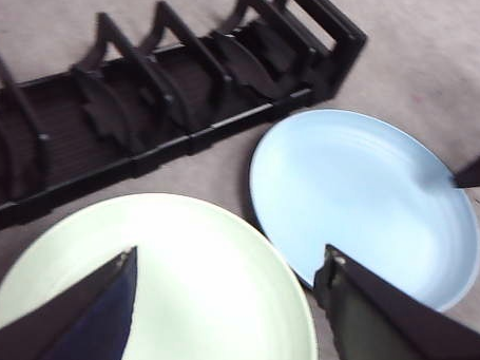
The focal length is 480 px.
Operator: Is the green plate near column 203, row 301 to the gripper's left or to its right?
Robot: Left.
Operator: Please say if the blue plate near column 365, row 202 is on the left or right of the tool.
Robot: Right.
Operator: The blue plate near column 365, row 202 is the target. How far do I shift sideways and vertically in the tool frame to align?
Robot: Right: 12.0 centimeters / down: 10.8 centimeters.
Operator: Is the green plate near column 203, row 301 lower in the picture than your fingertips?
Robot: Yes.
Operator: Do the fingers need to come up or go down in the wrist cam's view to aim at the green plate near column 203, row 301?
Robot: Down.
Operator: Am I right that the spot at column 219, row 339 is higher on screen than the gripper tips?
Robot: No.
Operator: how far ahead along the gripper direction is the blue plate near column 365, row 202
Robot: Around 27.3 centimeters.
